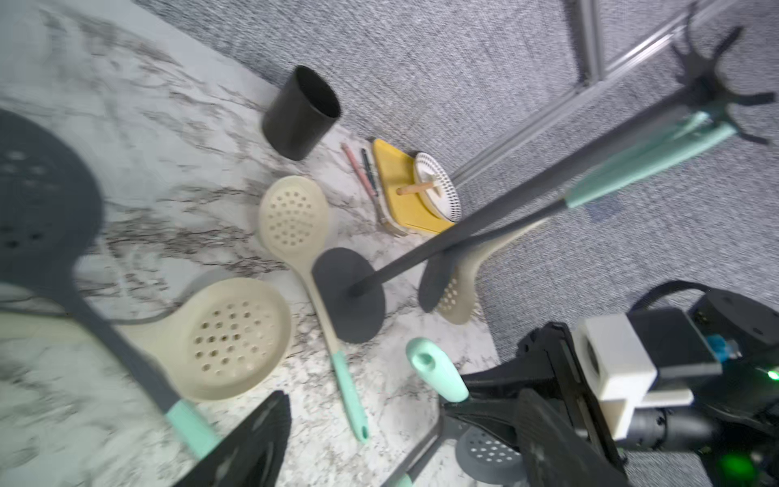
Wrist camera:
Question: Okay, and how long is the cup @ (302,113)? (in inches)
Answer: 4.7 inches.

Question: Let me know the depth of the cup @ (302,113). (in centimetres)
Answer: 36.2 centimetres.

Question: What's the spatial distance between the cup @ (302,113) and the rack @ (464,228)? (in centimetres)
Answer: 26.0 centimetres.

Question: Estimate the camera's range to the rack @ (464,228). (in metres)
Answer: 0.278 metres.

